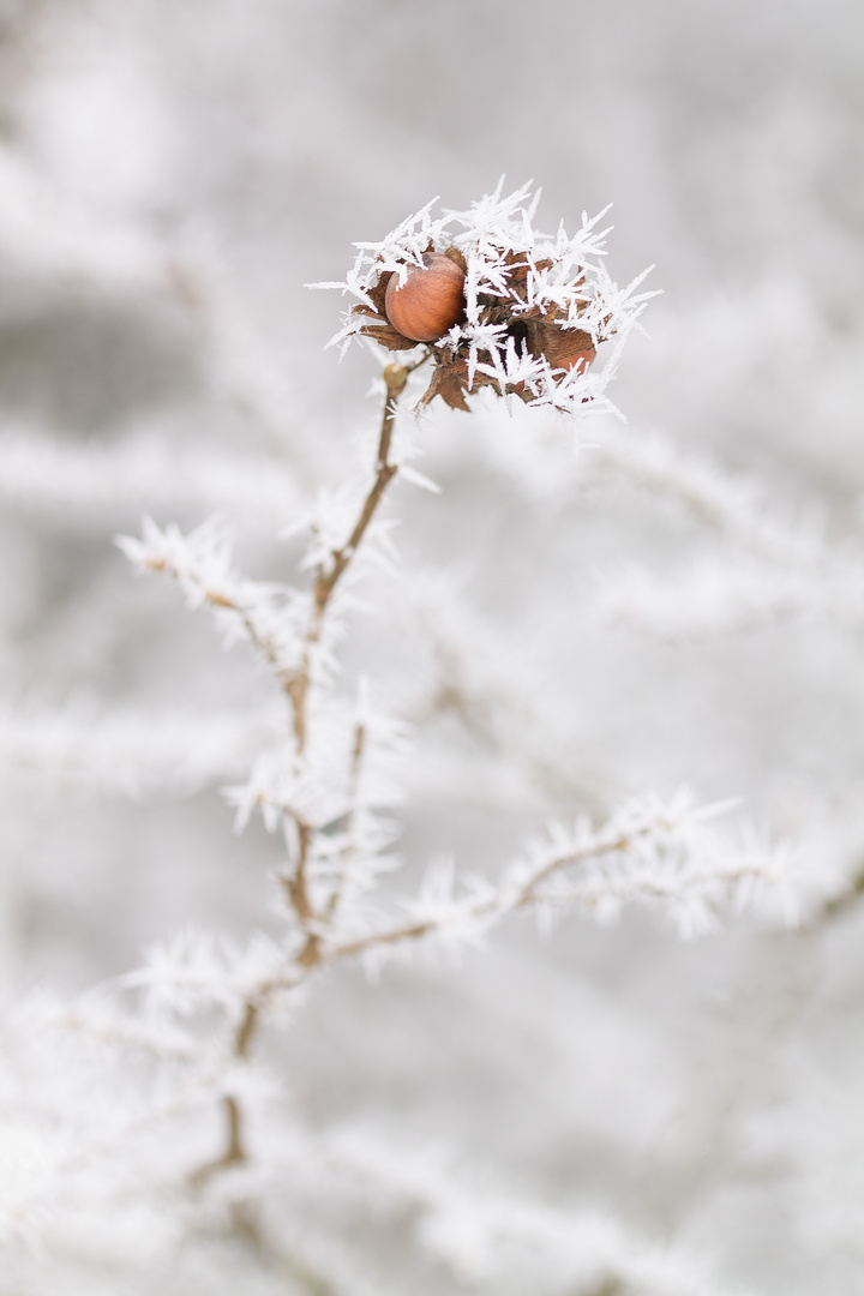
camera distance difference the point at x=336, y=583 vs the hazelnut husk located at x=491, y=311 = 0.05m
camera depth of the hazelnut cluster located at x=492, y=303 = 0.22m
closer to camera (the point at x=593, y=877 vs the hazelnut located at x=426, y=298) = the hazelnut located at x=426, y=298
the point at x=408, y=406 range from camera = 0.23m
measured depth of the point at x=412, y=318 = 0.21m
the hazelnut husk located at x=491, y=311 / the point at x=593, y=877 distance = 0.15m
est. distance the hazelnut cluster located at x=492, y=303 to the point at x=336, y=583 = 0.08m
